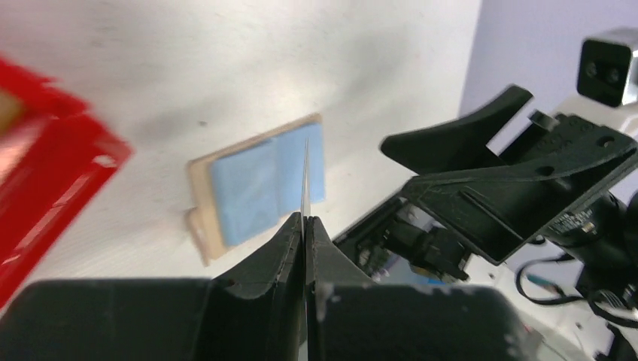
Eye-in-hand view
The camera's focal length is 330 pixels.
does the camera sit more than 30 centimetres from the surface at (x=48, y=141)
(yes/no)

No.

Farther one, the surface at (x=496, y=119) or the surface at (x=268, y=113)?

surface at (x=268, y=113)

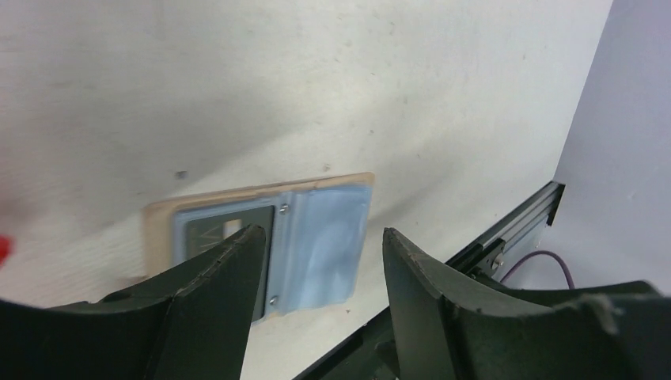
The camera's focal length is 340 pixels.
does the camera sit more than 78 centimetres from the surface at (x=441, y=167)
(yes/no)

No.

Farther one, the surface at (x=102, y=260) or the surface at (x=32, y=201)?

surface at (x=102, y=260)

